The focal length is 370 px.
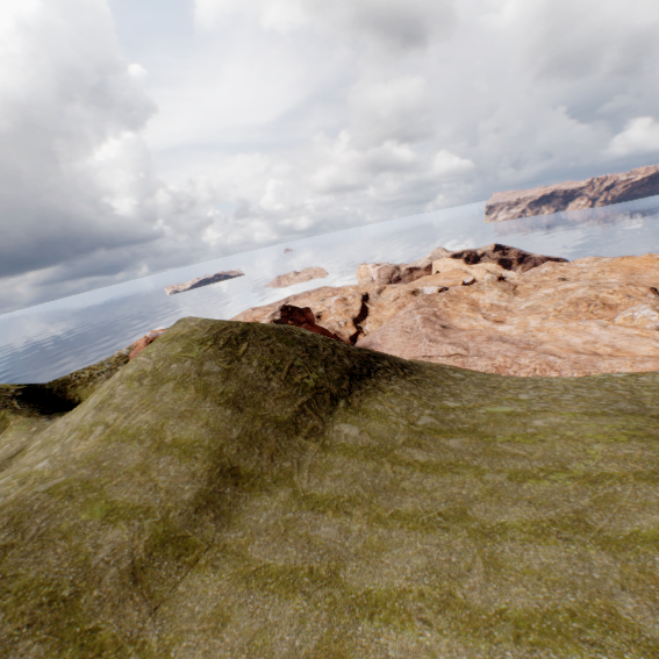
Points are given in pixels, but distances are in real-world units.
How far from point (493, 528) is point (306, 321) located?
34.7 meters

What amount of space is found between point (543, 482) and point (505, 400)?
9254 millimetres

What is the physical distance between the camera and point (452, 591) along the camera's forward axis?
894 centimetres

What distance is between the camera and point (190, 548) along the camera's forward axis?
1159cm

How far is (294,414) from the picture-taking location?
56.5ft

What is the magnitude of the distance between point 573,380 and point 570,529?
18608 millimetres

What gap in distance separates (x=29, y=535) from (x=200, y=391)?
7.68 metres

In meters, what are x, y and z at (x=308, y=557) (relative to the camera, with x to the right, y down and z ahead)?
(-0.61, 6.49, 10.83)

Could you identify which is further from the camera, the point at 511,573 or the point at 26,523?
the point at 26,523

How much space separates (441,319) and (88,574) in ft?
138

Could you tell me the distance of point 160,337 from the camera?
22269mm

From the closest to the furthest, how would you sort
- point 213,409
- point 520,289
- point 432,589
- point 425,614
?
point 425,614, point 432,589, point 213,409, point 520,289

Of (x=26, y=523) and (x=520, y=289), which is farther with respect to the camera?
(x=520, y=289)

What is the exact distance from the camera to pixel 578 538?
9.67 metres

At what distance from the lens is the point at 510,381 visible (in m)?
26.9

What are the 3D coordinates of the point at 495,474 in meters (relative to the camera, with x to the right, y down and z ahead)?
(5.78, 5.07, 13.31)

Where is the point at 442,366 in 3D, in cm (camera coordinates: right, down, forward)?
(993, 330, 3330)

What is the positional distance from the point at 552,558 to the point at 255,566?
25.3 feet

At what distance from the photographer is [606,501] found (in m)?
10.9

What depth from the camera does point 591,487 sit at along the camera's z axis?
38.2 ft

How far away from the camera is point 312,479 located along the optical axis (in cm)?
1406

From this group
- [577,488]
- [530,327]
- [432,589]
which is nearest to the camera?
[432,589]

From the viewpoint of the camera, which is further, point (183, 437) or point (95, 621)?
point (183, 437)
